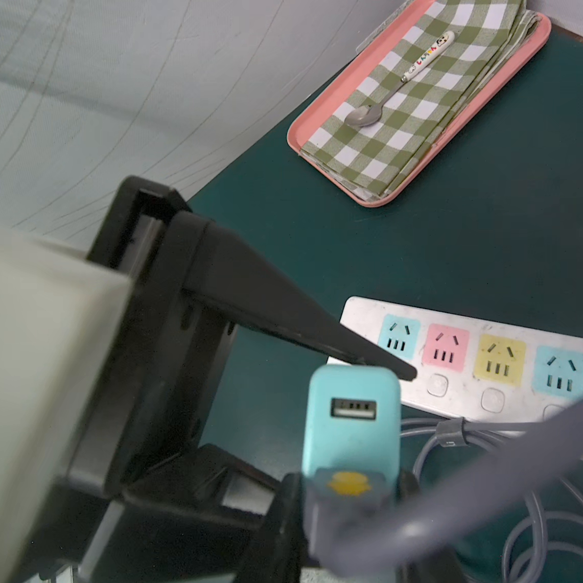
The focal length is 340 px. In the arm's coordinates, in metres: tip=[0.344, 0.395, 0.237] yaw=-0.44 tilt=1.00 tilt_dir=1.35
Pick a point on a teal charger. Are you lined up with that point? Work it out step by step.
Teal charger: pixel (353, 394)
Where the gripper would land if lowered straight down: (345, 495)
Gap right in the image: about 0.007 m
Gap up in the image: about 0.022 m
Image right, in the arm's axes = (cos(yaw), sin(yaw)) = (cos(-0.44), sin(-0.44)) = (0.905, -0.426)
Image up, in the arm's axes = (-sin(yaw), cos(yaw)) = (0.426, 0.905)
Move = gap right * image right + gap up * image up = 0.007 * (0.905, -0.426) + 0.022 * (0.426, 0.905) = (0.016, 0.017) m
Goal = tip + move = (0.344, 0.395) + (0.016, 0.017) = (0.360, 0.412) m
Distance to move = sqrt(0.016^2 + 0.017^2) = 0.023 m
Lined up (within 0.02 m)? 0.023 >= 0.02, so no
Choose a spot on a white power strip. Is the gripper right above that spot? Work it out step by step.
White power strip: pixel (496, 371)
Where the gripper would land if lowered straight down: (345, 495)
Gap right in the image: about 0.061 m
Gap up in the image: about 0.084 m
Image right, in the arm's axes = (cos(yaw), sin(yaw)) = (cos(-0.44), sin(-0.44)) = (0.905, -0.426)
Image up, in the arm's axes = (-sin(yaw), cos(yaw)) = (0.426, 0.905)
Move = gap right * image right + gap up * image up = 0.061 * (0.905, -0.426) + 0.084 * (0.426, 0.905) = (0.091, 0.050) m
Goal = tip + move = (0.344, 0.395) + (0.091, 0.050) = (0.435, 0.445) m
Distance to move = sqrt(0.091^2 + 0.050^2) = 0.104 m
Lined up (within 0.02 m)? 0.104 >= 0.02, so no
